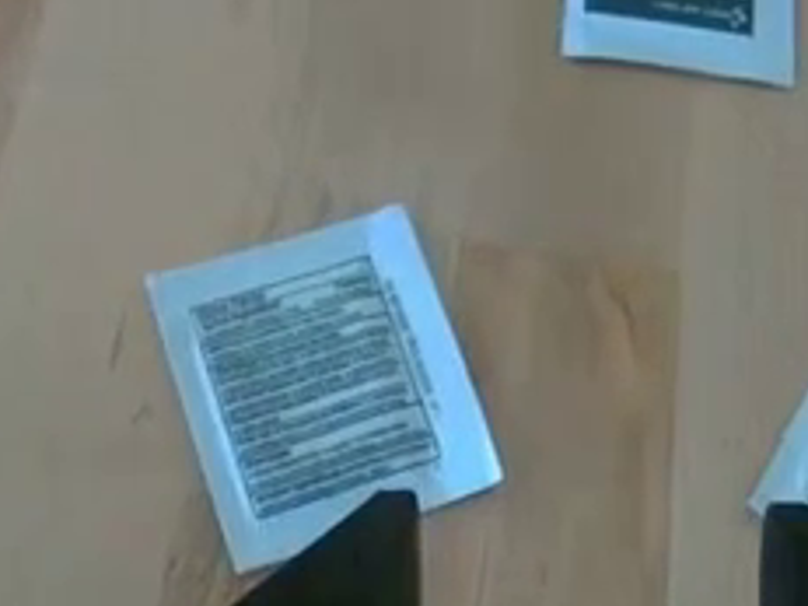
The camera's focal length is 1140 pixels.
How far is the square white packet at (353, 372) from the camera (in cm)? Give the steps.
Actual span ≈ 4.9 cm
Edge pixels: (191, 426), (453, 339)
Span in pixels = √((453 - 191)² + (426 - 339)²) = 276 px
Depth = focal length × actual span / span in pixels = 1140 × 4.9 / 276 = 20.2 cm
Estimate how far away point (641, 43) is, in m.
0.236
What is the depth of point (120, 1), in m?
0.224
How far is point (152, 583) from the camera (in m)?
0.190
